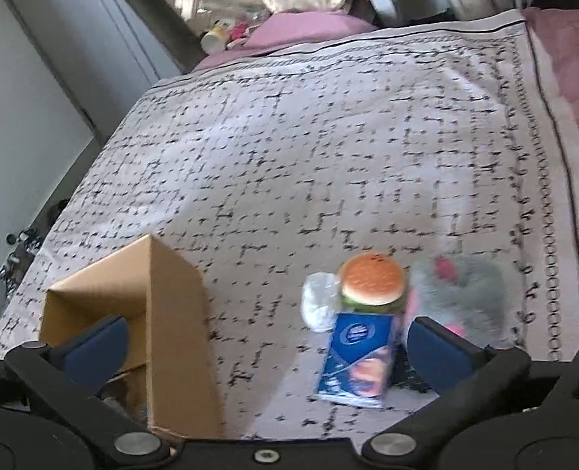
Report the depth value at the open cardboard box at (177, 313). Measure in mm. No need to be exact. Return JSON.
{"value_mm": 361}

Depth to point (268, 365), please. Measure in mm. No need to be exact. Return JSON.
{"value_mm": 369}

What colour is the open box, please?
The open box is brown.

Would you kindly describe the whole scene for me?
A gripper with dark rounded pads is held over a patterned fabric cover. An open cardboard box stands on the left, and a small group of items lies on the right, including a blue-and-white pack, a crumpled white wad, a round orange item and a pink-and-grey item. More fabric and a few other things can be seen towards the back.

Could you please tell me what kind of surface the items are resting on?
They are resting on a fabric cover with a small repeating print.

